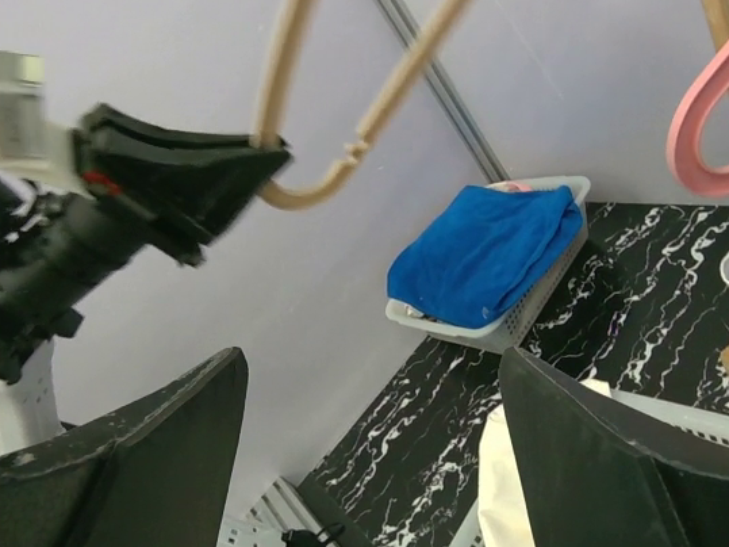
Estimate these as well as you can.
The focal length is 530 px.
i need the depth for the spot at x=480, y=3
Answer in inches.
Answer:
Approximately 32.4in.
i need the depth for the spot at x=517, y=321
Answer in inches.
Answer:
Approximately 31.8in.
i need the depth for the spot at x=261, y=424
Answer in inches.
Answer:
Approximately 36.9in.
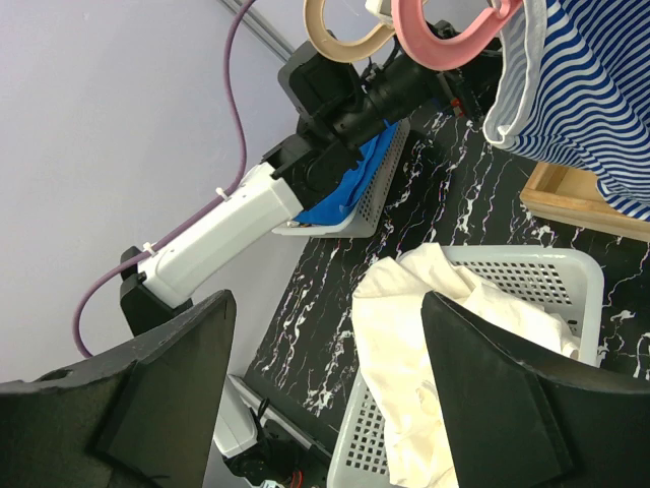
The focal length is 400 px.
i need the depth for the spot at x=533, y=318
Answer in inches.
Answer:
Approximately 16.9in.
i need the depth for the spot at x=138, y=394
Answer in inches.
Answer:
Approximately 3.0in.
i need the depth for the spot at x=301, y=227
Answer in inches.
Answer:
Approximately 31.8in.
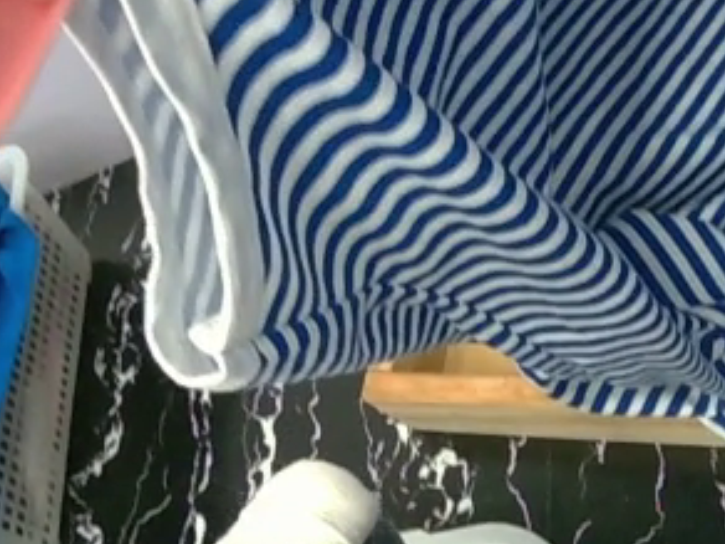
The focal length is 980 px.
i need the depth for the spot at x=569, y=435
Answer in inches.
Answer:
Approximately 19.1in.
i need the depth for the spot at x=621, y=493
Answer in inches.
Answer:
Approximately 18.2in.
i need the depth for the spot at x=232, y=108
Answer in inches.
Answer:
Approximately 7.7in.
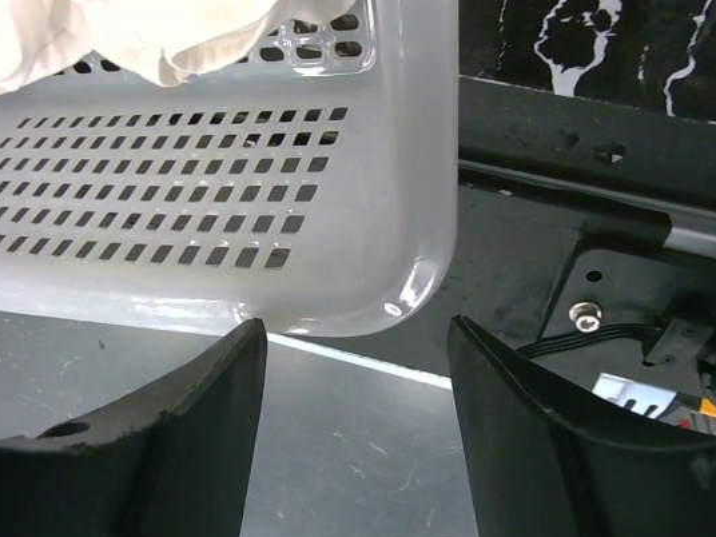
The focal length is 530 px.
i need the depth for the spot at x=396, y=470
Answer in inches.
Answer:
Approximately 14.2in.
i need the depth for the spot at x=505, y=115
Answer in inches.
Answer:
Approximately 8.0in.
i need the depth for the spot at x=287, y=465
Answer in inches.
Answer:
Approximately 15.5in.
